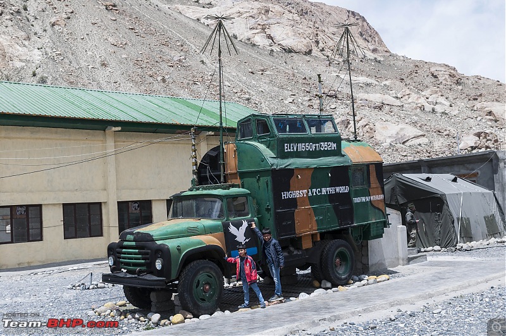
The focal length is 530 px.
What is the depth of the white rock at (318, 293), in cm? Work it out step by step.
Edge pixels: (310, 295), (326, 290)
Physical size ≈ 38.9 cm
Size in pixels = sqrt((326 - 310)^2 + (295 - 290)^2) = 17 px
Distance = focal length * physical size / size in pixels = 530 * 38.9 / 17 = 1212.8 cm
